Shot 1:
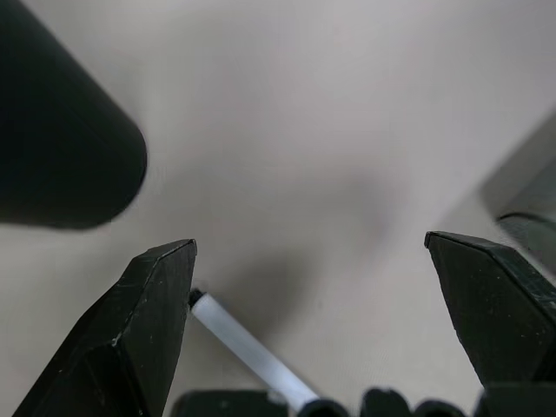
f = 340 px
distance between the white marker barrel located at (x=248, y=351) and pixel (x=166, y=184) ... 3.2 inches
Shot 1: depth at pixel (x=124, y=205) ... 6.1 inches
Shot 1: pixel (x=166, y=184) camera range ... 6.2 inches
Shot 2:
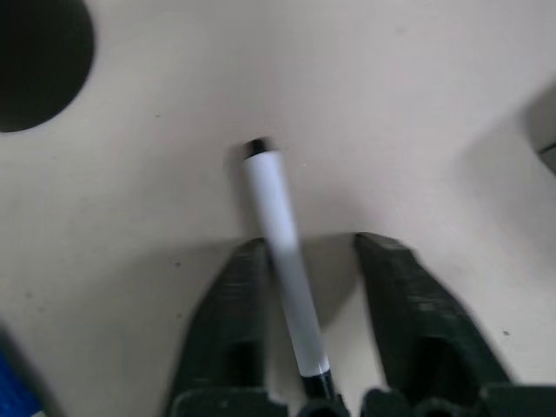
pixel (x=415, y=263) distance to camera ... 3.4 inches
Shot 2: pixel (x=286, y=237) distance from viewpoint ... 4.1 inches
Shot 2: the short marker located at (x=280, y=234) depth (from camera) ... 4.1 inches
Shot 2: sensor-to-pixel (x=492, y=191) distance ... 4.3 inches
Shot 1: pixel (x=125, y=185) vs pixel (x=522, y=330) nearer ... pixel (x=522, y=330)
